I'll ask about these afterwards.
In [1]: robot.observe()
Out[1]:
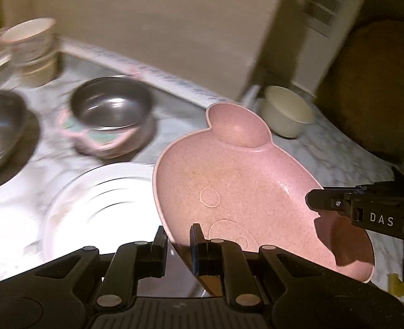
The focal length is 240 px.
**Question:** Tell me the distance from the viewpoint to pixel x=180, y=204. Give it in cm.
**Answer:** 17.3 centimeters

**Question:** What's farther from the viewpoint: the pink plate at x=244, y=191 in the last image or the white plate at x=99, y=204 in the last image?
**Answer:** the white plate

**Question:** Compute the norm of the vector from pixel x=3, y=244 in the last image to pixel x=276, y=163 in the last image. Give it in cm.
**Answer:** 34.0 centimeters

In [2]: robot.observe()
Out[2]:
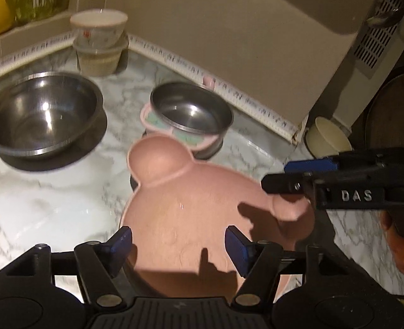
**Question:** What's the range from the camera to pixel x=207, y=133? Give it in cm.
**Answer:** 30.2 centimeters

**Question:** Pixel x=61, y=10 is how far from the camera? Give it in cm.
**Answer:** 36.3 centimeters

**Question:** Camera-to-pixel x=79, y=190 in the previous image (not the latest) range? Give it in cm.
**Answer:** 25.9 centimeters

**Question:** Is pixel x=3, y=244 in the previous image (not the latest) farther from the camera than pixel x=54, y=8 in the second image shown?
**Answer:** no

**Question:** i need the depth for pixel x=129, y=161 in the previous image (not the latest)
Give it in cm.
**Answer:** 33.5 centimeters

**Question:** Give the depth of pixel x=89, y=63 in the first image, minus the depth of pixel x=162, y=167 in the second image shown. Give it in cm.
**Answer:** 13.3 centimeters

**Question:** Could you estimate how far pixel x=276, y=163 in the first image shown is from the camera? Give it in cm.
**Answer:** 22.6 centimeters

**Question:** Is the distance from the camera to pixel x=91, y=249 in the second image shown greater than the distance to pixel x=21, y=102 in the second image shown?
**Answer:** no

